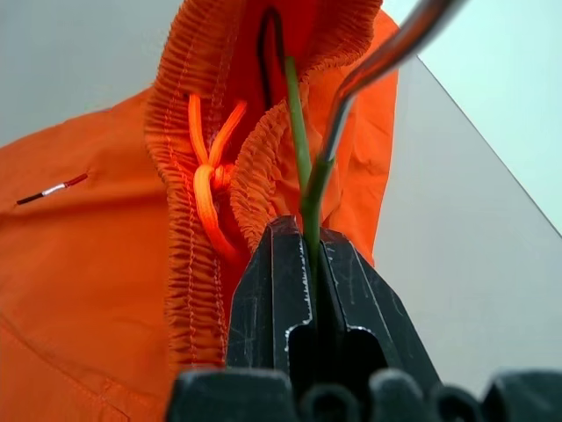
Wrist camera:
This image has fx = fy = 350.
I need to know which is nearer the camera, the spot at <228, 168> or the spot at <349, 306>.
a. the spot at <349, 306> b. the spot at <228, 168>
a
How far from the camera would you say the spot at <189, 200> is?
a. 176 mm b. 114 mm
b
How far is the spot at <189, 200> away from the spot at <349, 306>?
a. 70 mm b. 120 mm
a
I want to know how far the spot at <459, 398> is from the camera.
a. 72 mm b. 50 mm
b
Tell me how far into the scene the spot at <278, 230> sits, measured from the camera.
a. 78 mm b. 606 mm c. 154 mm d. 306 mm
a
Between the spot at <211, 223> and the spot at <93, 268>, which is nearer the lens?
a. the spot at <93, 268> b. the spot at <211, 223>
b
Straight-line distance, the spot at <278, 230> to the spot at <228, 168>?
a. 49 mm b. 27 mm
a
